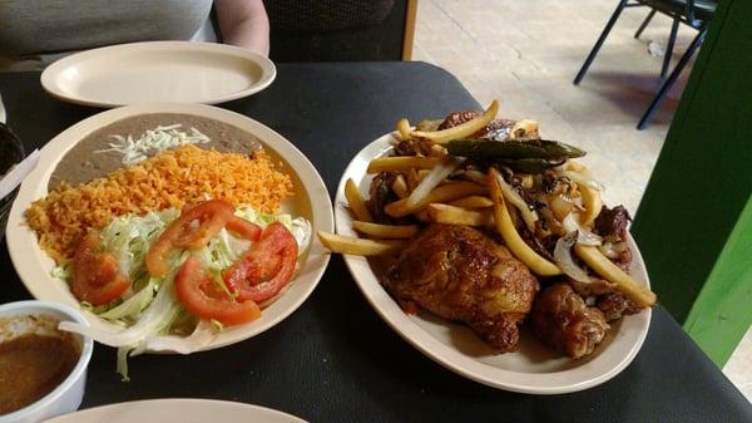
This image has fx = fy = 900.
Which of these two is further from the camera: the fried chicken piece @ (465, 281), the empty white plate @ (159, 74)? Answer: empty white plate
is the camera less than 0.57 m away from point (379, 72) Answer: No.
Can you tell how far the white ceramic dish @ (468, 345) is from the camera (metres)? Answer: 0.700
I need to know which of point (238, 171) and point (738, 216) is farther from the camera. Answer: point (738, 216)
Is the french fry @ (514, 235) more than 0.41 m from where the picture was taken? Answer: Yes.
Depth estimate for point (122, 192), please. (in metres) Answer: 0.760
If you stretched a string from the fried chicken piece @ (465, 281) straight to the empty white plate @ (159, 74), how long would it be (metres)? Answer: 0.460
